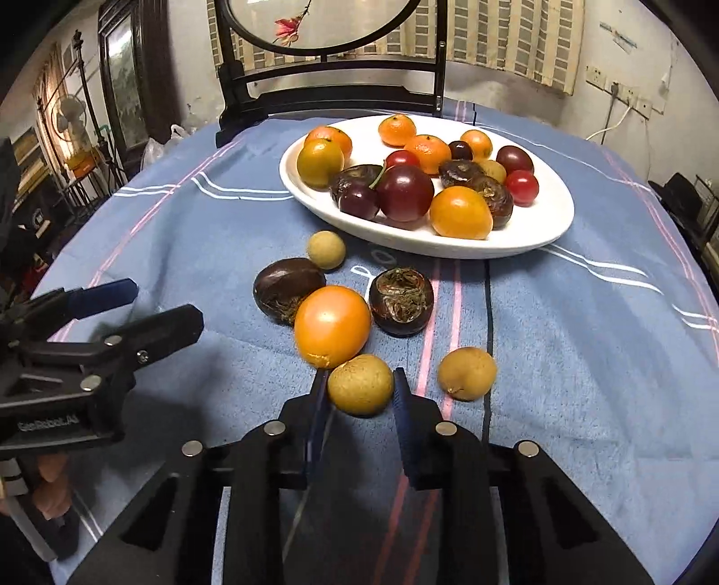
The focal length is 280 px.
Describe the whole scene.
A black gripper reaches over a table covered with a striped blue cloth, where several orange, tan and dark fruits lie loose. Behind them is a white plate holding more fruit in orange, red and dark brown. A black chair stands at the far side of the table, and a fan is visible in the background on the left.
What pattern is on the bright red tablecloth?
The tablecloth is blue, with stripes.
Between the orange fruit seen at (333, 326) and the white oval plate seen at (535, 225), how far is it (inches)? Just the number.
6.9
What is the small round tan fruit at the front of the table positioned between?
It is between the tips of the black gripper's two jaws.
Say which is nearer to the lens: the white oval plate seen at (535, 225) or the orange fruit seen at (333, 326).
orange fruit
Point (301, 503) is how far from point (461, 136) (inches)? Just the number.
12.9
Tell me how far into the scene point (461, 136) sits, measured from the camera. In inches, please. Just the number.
9.4
